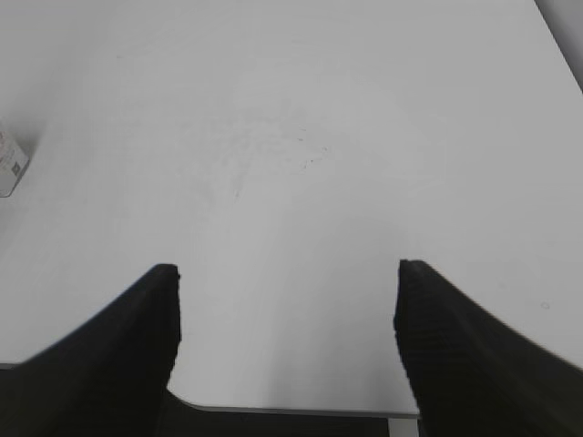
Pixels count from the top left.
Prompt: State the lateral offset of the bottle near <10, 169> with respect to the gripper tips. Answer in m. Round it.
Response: 0.26 meters left

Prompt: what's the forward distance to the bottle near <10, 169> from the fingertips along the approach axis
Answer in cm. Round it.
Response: 31 centimeters

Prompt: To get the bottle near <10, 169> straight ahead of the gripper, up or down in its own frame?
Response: down

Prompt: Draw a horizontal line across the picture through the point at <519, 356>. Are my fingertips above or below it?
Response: above

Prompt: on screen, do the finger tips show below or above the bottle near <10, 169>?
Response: below

